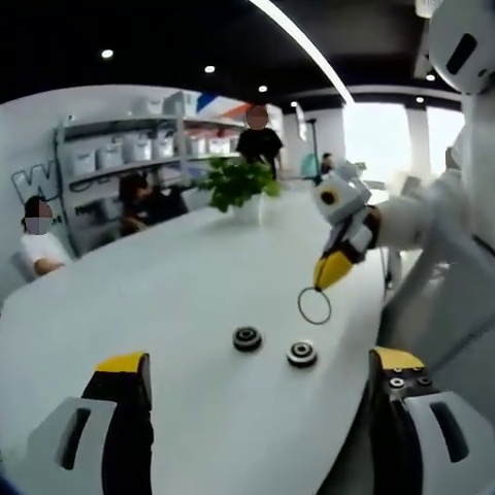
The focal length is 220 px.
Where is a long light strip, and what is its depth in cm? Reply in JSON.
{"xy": [342, 88], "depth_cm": 301.8}
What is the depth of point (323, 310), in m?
0.376
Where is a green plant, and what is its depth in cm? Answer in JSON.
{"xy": [234, 180], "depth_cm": 86.2}
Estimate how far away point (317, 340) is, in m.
0.310
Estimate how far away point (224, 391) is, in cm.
24.2
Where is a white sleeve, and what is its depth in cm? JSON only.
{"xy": [406, 216], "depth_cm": 28.4}
